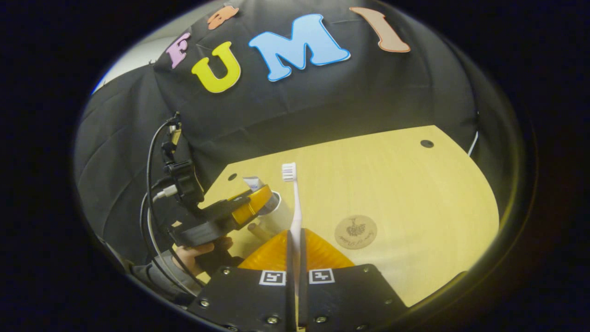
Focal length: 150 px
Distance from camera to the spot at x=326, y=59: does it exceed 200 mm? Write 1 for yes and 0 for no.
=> 1
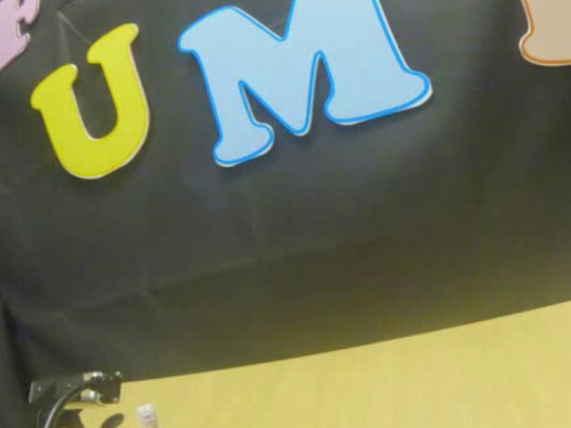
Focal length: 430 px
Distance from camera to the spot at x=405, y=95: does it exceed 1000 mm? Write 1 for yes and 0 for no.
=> 0
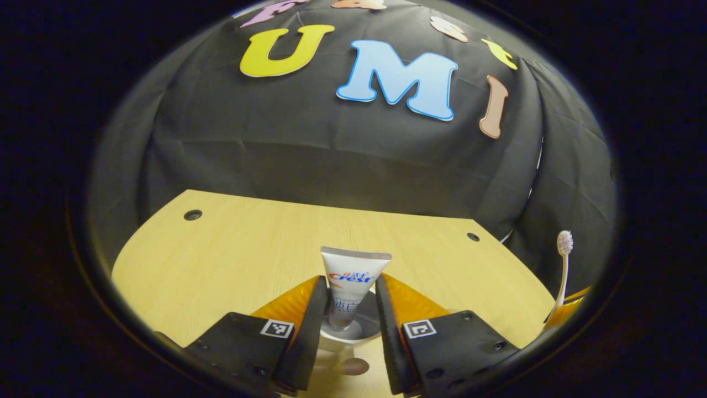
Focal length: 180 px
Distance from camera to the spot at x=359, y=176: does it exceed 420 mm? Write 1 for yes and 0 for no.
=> 1
